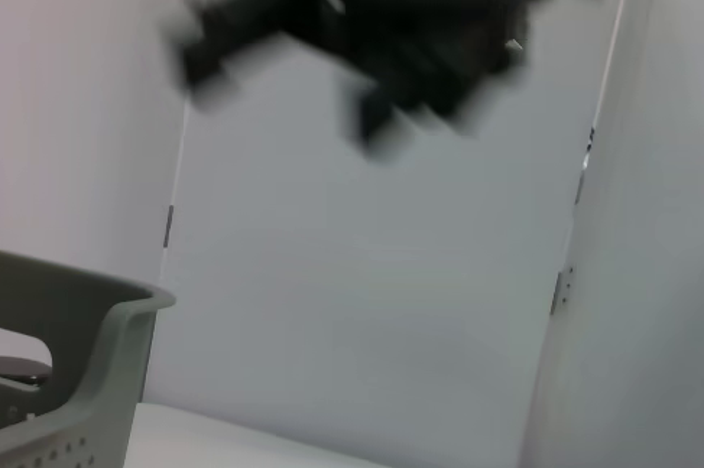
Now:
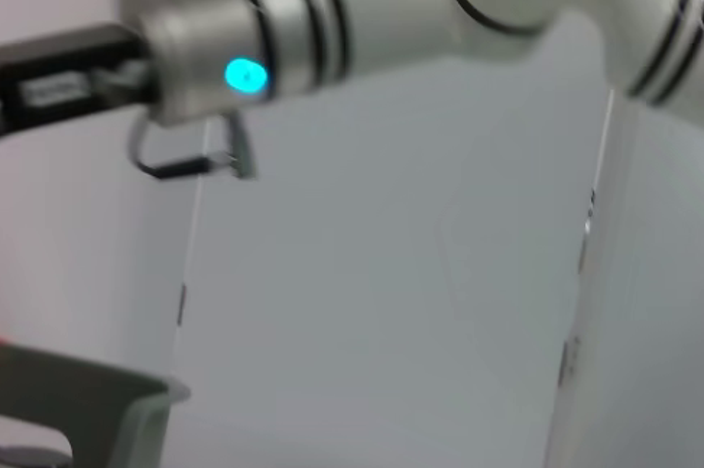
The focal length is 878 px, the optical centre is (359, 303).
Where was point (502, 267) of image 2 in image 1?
[497, 194]
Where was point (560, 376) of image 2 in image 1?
[551, 306]
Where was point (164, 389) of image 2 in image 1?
[147, 296]
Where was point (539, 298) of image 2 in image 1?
[534, 226]
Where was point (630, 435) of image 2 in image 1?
[619, 367]
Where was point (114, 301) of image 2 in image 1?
[99, 217]
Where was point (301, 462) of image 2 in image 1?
[288, 387]
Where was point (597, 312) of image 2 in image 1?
[592, 242]
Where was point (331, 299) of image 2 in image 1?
[322, 223]
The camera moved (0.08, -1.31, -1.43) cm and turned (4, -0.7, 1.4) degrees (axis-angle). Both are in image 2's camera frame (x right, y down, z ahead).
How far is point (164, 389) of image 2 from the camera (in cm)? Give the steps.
In image 1: (147, 296)
Lens distortion: small
With the camera's turn undone = (147, 296) rotated by (-4, 0.7, -1.4) degrees = (159, 362)
Parallax in y = 362 - 389 = -27 px
Pixels from centre = 362 - 303 = 59 px
Depth = (focal length × move down - pixels from centre × move ahead) / parallax = (878 × (-1.31) - 59 × (-1.43)) / (-27) = (-1150.18 - (-84.37)) / (-27) = -1065.81 / (-27) = 39.5 cm
